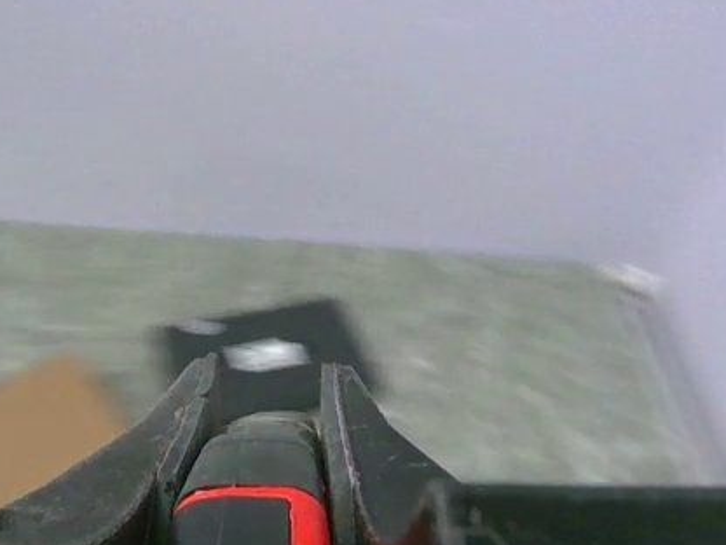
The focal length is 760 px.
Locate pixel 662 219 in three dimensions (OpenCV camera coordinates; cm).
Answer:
(28.8, -5.1, 75.4)

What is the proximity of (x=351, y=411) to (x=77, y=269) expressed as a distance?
1.987 ft

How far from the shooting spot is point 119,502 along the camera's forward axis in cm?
7.7

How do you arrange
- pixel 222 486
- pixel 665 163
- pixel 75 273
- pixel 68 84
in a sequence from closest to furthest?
pixel 222 486 < pixel 68 84 < pixel 75 273 < pixel 665 163

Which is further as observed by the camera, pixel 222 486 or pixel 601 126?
pixel 601 126

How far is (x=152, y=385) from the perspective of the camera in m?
0.589

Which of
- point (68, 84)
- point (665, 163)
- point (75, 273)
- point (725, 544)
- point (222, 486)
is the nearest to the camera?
point (725, 544)

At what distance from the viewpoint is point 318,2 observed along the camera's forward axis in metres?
0.581

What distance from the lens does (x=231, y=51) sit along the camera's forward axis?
0.604 m

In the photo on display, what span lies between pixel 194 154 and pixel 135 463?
60.6cm

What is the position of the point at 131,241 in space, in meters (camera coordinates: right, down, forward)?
(-0.217, -0.029, 0.698)

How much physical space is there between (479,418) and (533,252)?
8.62 inches

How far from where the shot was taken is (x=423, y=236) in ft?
2.464

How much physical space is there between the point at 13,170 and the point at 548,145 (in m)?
0.483

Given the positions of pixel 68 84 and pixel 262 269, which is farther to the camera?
pixel 262 269

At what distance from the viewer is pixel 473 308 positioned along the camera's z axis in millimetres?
710

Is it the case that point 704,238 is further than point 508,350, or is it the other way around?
point 704,238

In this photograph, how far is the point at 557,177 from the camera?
710 mm

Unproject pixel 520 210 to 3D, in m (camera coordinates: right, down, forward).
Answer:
(0.149, -0.059, 0.737)

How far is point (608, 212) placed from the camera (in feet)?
2.437

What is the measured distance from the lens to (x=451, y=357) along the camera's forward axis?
663 millimetres

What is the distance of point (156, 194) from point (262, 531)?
2.160ft

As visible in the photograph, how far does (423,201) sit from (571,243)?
162mm
